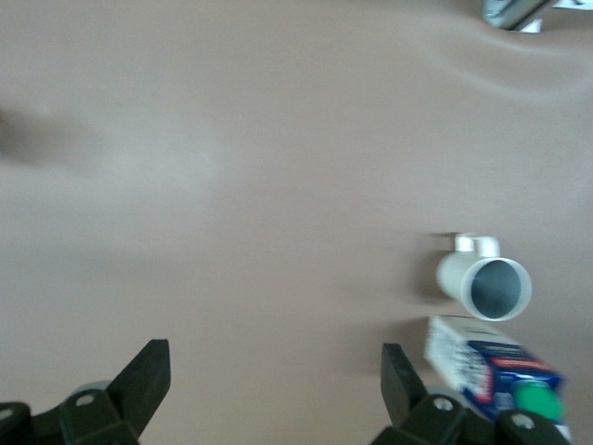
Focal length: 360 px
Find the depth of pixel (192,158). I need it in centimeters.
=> 55.2 cm
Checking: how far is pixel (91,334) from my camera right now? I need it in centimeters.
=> 57.1 cm
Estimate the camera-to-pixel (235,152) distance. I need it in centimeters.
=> 55.0 cm
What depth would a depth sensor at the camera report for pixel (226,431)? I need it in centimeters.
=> 57.5 cm
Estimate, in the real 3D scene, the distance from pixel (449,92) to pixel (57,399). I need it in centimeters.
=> 78.3 cm
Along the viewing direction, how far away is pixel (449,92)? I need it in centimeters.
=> 53.9 cm
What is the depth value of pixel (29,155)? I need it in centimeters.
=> 55.7 cm
